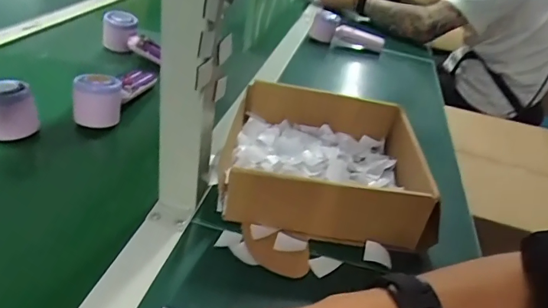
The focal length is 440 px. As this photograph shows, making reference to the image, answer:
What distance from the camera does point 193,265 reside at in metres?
0.400

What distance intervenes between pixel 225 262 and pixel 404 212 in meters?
0.175

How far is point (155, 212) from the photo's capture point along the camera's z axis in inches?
17.29

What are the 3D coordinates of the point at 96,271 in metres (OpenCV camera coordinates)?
(-0.226, 0.149, 0.557)

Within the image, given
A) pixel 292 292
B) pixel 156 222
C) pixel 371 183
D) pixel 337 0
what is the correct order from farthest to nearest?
pixel 337 0 > pixel 371 183 > pixel 156 222 > pixel 292 292

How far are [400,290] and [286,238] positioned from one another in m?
0.142

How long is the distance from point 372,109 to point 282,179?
0.239m

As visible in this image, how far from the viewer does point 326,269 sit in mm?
408

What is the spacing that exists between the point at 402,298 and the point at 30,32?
805 mm

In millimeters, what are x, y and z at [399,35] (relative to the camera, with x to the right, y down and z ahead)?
(336, -317, 1171)

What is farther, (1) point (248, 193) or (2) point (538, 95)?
(2) point (538, 95)

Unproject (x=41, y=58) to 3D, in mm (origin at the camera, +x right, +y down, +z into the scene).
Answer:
(-389, -159, 729)

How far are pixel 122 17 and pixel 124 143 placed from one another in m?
0.299

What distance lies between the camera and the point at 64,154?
55.6 cm

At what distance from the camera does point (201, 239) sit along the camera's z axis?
428 mm

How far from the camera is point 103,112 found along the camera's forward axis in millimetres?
544

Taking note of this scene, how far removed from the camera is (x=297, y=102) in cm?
60.6

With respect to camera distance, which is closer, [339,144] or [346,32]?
[339,144]

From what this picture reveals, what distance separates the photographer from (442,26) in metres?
1.140

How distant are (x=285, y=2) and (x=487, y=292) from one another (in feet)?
7.602

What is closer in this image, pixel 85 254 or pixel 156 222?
pixel 156 222

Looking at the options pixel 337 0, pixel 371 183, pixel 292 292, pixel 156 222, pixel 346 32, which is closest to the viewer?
pixel 292 292

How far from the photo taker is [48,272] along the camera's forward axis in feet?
1.785
